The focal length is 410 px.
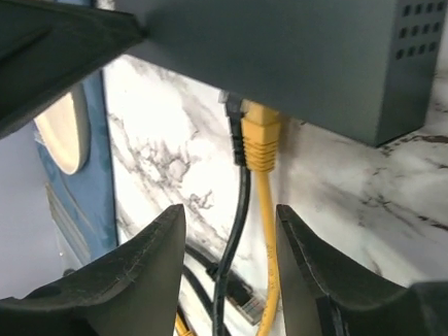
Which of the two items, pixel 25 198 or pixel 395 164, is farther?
pixel 25 198

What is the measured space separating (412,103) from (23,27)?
0.501ft

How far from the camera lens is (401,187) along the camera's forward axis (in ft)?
0.419

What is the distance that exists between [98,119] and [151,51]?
6.65 inches

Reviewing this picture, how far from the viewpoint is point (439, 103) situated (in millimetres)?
109

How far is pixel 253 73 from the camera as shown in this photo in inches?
5.17

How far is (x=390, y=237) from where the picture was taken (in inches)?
5.39

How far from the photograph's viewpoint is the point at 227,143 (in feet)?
0.667

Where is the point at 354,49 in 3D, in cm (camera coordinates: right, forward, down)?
(3.2, 9.8, -2.9)

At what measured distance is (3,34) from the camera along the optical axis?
0.166m

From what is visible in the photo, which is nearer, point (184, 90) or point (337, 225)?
point (337, 225)

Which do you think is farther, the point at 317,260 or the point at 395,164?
the point at 395,164

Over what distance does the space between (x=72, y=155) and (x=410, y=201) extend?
0.361m

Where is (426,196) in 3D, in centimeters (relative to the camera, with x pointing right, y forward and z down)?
(6.3, 12.1, 0.9)

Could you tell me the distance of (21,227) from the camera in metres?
0.678

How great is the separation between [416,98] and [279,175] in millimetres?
79

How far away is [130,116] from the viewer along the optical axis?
297 mm
